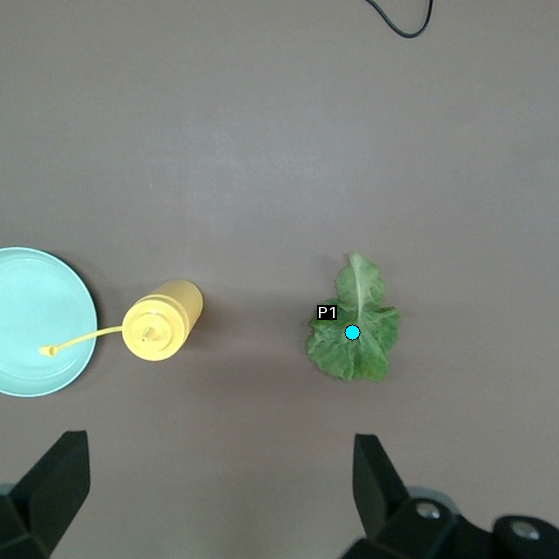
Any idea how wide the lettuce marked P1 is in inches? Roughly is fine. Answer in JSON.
{"answer_in": 4}
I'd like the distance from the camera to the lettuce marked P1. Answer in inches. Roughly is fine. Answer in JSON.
{"answer_in": 23}
